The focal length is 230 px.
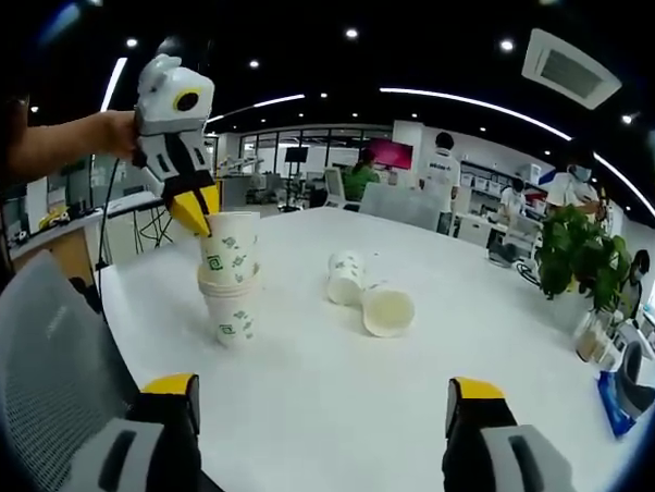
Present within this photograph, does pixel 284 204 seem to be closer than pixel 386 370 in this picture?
No

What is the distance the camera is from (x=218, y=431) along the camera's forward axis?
0.138 m

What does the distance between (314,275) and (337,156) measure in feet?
17.529

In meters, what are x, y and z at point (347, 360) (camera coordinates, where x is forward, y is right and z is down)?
(0.255, 0.025, 0.140)

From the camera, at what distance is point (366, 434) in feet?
0.517

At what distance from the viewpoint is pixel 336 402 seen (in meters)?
0.194

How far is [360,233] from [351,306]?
504 mm

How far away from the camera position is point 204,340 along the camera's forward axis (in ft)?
0.822

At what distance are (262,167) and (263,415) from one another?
19.596 ft

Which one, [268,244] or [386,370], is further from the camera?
[268,244]

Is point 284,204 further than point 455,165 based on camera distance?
Yes

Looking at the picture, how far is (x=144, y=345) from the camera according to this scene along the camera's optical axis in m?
0.211

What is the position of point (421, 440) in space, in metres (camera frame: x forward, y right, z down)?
(0.147, 0.094, 0.184)

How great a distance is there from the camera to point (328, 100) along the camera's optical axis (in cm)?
423.5

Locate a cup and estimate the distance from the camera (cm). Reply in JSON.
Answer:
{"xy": [230, 255], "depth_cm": 20.5}

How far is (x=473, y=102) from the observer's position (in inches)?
97.30

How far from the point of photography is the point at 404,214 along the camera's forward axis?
1.167 meters

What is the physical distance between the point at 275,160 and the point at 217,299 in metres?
5.877
